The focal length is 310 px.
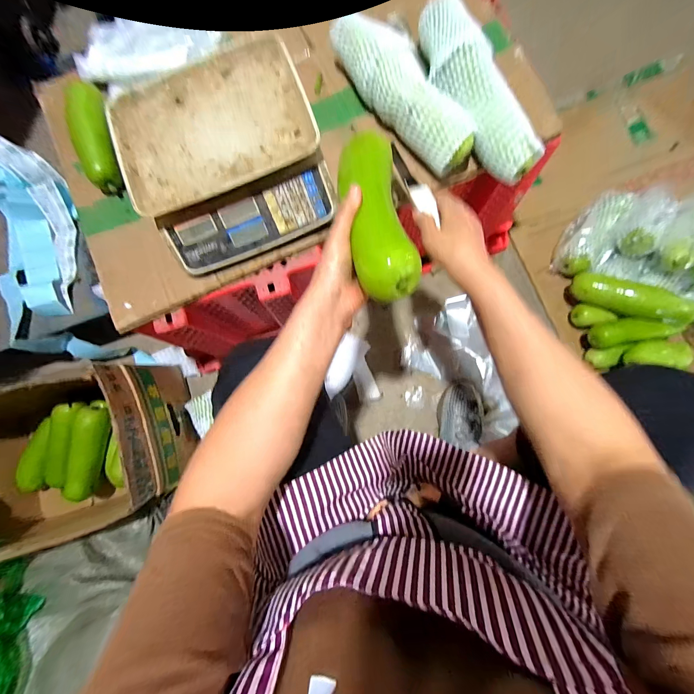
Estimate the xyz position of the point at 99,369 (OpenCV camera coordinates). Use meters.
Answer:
(-0.434, 0.040, 0.553)

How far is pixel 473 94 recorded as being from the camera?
468 mm

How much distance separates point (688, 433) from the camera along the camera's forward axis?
35.6 centimetres

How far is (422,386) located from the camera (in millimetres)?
762

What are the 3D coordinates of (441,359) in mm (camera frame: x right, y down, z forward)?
(228, 29, 764)

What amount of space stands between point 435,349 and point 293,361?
1.724 feet

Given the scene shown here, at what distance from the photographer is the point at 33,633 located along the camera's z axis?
54.9cm

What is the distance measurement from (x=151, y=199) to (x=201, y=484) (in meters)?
0.395

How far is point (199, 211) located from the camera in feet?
1.500

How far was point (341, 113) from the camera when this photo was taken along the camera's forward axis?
1.741ft

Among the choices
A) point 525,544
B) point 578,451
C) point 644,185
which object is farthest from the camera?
point 644,185

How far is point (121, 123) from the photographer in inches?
18.17

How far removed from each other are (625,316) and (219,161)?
2.673 feet

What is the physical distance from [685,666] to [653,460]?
0.148 meters

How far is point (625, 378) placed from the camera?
41.5cm

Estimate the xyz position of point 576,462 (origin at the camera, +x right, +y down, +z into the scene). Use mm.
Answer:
(214, 108, 293)

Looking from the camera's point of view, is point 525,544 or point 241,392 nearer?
point 241,392

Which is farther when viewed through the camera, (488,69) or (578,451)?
(488,69)

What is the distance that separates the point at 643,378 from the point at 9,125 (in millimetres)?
1360

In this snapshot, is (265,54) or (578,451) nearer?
(578,451)

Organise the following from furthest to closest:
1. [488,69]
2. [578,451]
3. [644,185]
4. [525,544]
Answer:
[644,185] → [488,69] → [525,544] → [578,451]

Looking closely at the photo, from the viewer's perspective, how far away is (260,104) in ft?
1.492

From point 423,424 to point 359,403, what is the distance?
0.158m
